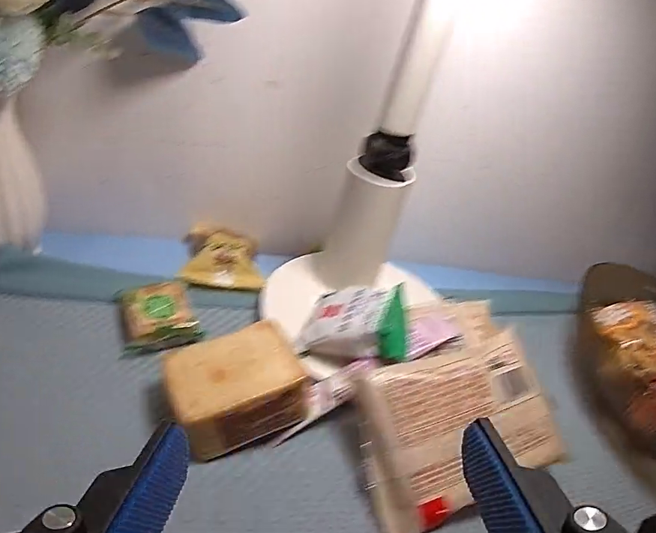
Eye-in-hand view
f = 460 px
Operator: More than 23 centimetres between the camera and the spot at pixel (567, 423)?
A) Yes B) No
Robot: A)
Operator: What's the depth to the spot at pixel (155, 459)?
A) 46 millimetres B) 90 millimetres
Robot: B)
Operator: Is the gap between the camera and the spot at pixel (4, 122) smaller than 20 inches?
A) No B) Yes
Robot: B)
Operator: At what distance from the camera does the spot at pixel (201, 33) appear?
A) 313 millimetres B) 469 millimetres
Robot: A)
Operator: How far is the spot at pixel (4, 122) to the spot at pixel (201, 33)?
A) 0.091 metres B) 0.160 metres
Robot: B)
